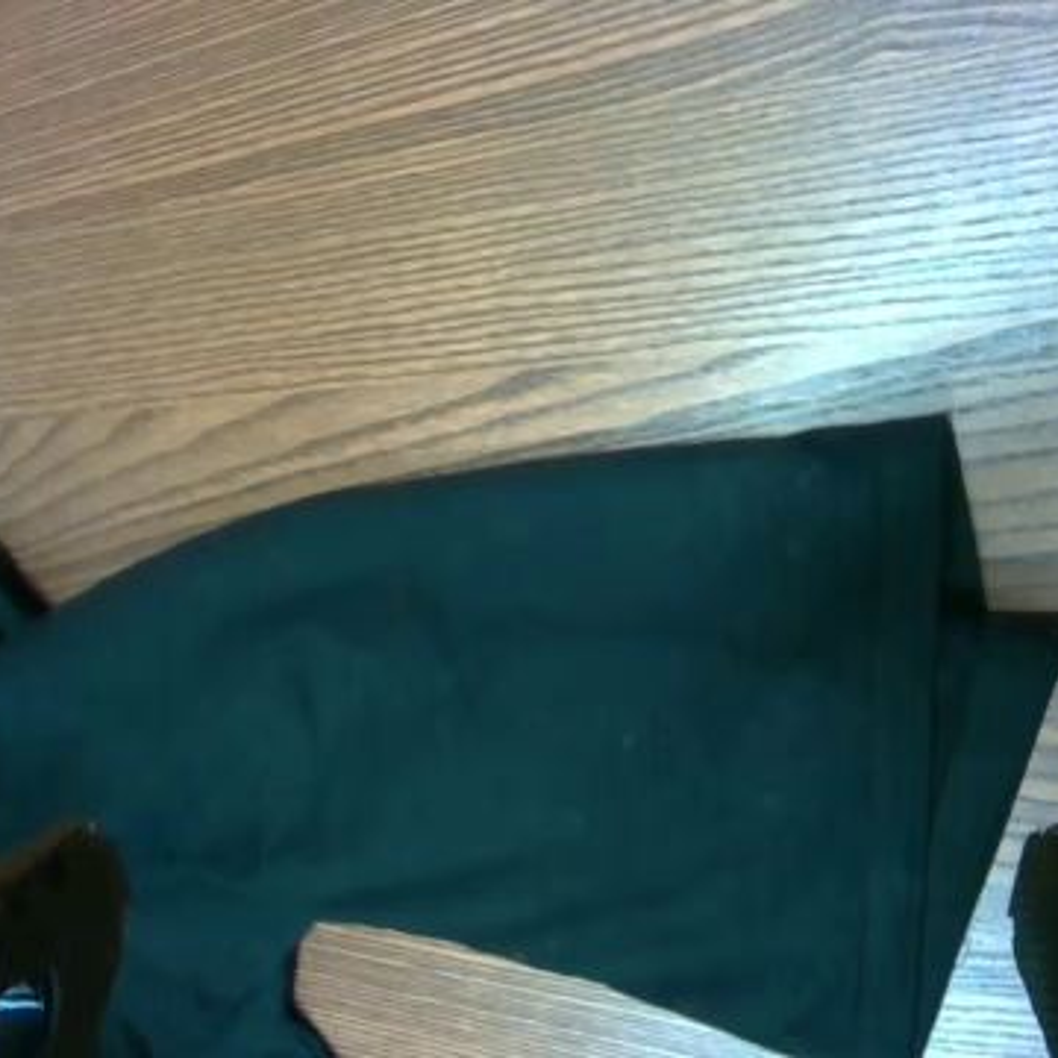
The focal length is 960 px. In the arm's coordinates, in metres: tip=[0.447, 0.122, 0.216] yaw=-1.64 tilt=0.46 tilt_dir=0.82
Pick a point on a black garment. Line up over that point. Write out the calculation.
Black garment: pixel (586, 715)
Spot straight below the gripper: (825, 545)
Error right in the image: about -0.080 m
Error up in the image: about -0.067 m
Image right, in the arm's axes = (cos(yaw), sin(yaw)) = (cos(-1.64), sin(-1.64)) = (-0.069, -0.998)
Image up, in the arm's axes = (-sin(yaw), cos(yaw)) = (0.998, -0.069)
Move = error right * image right + error up * image up = -0.080 * (-0.069, -0.998) + (-0.067) * (0.998, -0.069) = (-0.061, 0.084) m
Goal = tip + move = (0.447, 0.122) + (-0.061, 0.084) = (0.386, 0.206) m
Distance to move = sqrt((-0.061)^2 + 0.084^2) = 0.104 m
Lined up already (within 0.02 m)? 0.104 >= 0.02, so no
